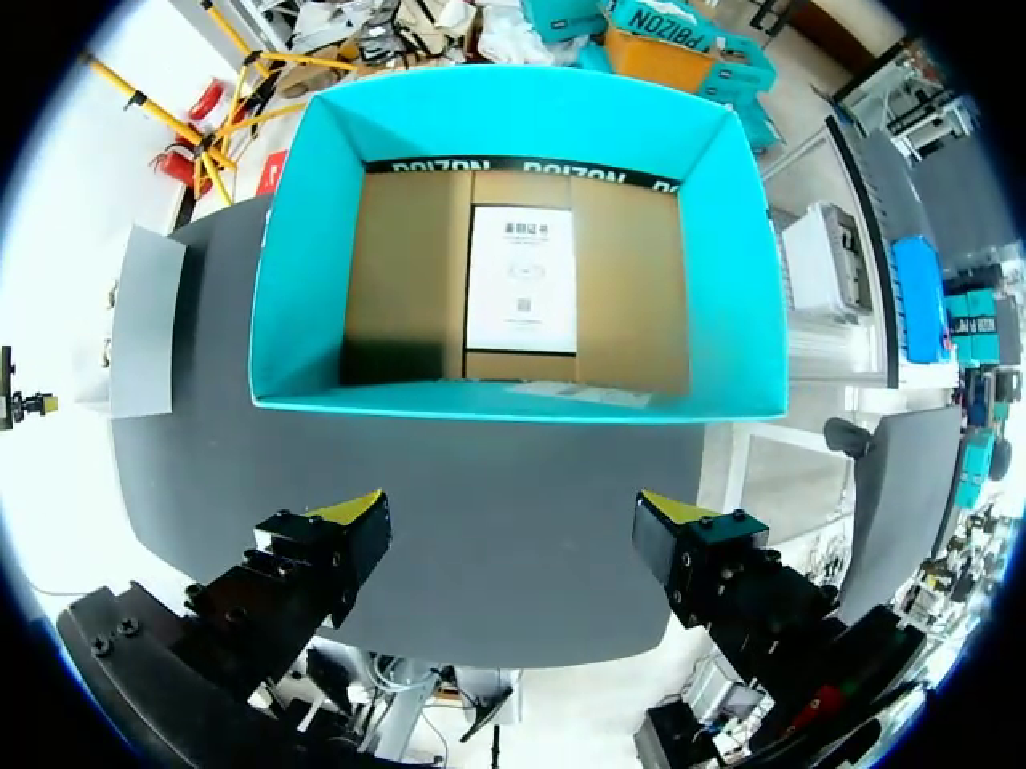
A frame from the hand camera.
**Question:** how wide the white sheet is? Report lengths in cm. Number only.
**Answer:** 11.2

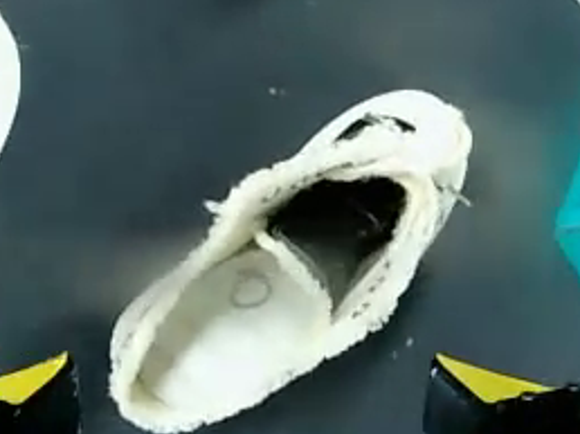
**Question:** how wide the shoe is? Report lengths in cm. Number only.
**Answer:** 8.5

